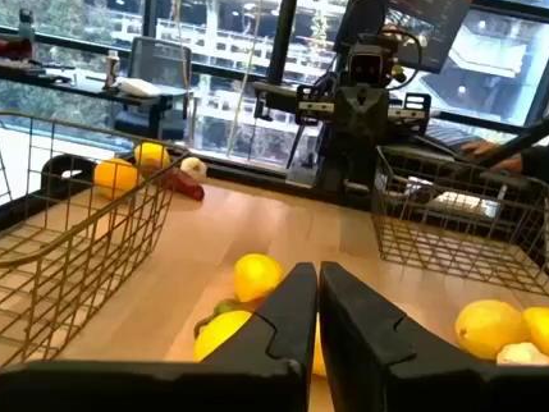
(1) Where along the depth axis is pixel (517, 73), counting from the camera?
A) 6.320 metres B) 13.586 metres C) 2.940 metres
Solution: C
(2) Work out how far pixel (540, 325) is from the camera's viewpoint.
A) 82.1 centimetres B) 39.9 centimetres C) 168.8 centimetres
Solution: B
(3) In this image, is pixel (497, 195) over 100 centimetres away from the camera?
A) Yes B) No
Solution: B
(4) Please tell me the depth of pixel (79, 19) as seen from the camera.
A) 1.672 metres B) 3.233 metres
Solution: B
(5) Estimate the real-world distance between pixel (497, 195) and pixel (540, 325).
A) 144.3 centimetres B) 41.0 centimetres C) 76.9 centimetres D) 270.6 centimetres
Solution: B
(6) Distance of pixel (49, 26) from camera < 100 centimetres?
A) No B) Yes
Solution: A
